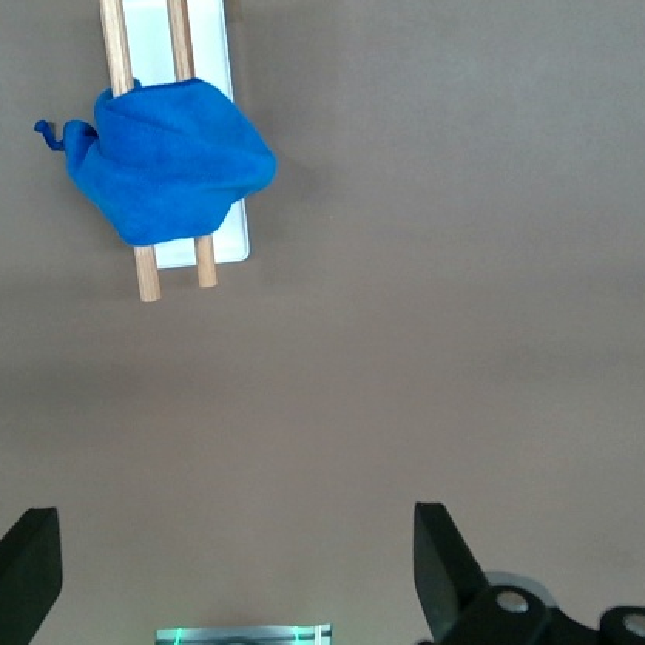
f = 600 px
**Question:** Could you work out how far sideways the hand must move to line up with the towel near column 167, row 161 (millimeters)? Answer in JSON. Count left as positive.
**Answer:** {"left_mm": 67}

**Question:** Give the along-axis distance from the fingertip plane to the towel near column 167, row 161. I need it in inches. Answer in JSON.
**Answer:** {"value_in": 10.3}

